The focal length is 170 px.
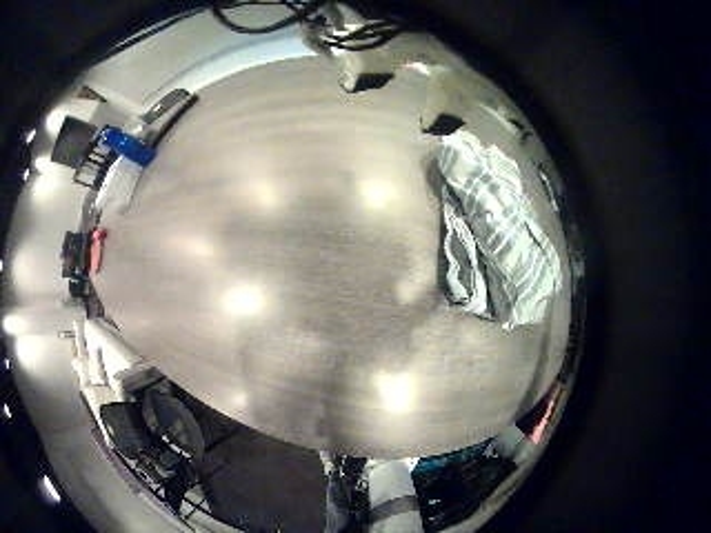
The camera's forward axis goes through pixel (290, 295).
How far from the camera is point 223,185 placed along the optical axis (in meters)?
0.252

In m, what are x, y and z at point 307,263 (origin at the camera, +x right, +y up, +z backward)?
(0.023, 0.041, -0.208)

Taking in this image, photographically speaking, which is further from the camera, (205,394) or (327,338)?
(205,394)

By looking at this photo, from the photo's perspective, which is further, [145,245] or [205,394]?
[145,245]

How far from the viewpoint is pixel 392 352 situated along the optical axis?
0.583 ft

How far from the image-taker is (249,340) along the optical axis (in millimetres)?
227

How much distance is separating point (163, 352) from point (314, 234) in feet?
1.180

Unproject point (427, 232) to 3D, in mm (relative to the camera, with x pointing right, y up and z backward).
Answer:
(178, 82, -167)

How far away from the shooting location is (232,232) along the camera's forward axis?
24.1 centimetres

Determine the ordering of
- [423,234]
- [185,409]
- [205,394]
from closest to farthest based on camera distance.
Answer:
[423,234], [205,394], [185,409]

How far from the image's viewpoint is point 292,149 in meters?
0.219

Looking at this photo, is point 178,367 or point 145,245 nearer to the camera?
point 178,367

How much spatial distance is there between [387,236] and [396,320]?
0.344 ft

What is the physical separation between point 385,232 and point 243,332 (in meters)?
0.233

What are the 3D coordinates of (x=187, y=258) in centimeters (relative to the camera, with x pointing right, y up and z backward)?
(-18.2, 6.6, -26.5)

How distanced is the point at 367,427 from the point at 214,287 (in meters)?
0.308

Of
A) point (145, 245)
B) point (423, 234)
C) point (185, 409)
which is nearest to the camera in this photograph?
point (423, 234)

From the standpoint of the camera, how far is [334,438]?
190 mm

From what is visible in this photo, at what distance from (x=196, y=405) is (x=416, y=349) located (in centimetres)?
172.7

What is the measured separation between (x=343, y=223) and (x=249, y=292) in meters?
0.156

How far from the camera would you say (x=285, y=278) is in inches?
8.48

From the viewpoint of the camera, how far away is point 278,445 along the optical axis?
1017mm

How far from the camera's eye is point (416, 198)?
0.556 ft
